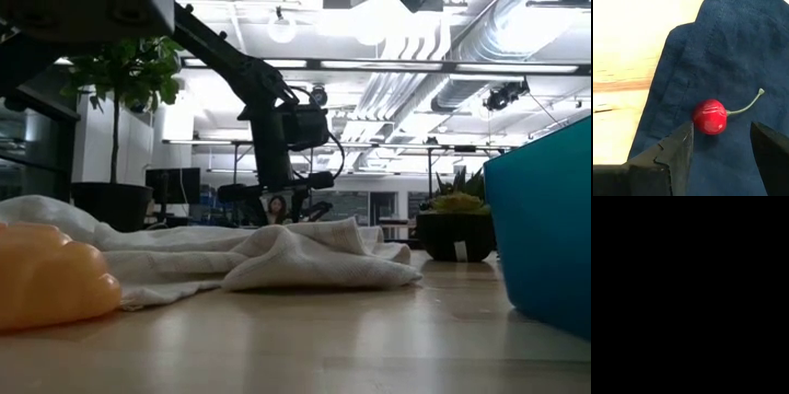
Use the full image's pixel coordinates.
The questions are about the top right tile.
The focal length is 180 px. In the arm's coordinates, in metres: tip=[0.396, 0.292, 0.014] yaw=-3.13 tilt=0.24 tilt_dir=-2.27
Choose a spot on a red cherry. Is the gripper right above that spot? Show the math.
Red cherry: pixel (709, 115)
Spot straight below the gripper: (724, 129)
Error right in the picture ~ -0.010 m
Error up in the picture ~ 0.009 m
Picture right, in the arm's axes = (cos(yaw), sin(yaw)) = (cos(-3.13), sin(-3.13)) = (-1.000, -0.012)
Picture up, in the arm's axes = (-sin(yaw), cos(yaw)) = (0.012, -1.000)
Move = error right * picture right + error up * picture up = -0.010 * (-1.000, -0.012) + 0.009 * (0.012, -1.000) = (0.010, -0.009) m
Target = tip + move = (0.396, 0.292) + (0.010, -0.009) = (0.406, 0.283) m
Distance to move = sqrt(0.010**2 + (-0.009)**2) = 0.013 m
Lined up (within 0.02 m)? 0.013 < 0.02, so yes
